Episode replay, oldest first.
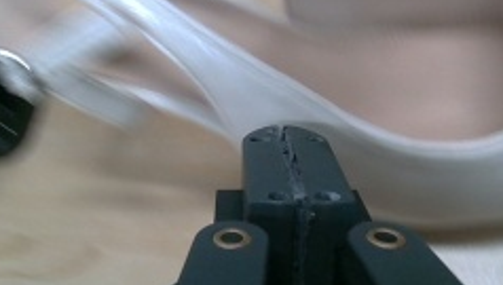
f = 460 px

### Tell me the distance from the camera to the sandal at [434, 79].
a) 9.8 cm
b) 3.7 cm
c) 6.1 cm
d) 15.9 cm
d

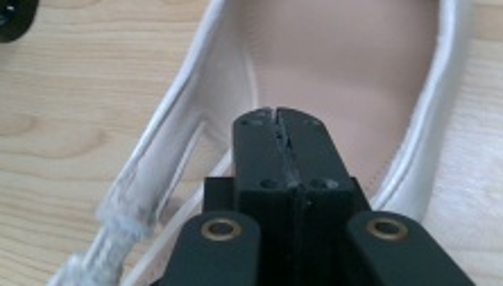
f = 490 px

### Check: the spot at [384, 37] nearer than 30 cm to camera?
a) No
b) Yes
b

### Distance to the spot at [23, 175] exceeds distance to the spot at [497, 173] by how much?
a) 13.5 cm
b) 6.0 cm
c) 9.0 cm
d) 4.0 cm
d

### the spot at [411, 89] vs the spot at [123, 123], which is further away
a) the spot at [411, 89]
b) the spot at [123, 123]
b

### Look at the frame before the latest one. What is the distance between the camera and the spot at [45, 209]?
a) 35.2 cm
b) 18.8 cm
b

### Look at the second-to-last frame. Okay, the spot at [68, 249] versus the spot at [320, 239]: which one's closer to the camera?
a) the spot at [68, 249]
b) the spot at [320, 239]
b

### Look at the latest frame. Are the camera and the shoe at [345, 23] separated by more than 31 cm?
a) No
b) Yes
a

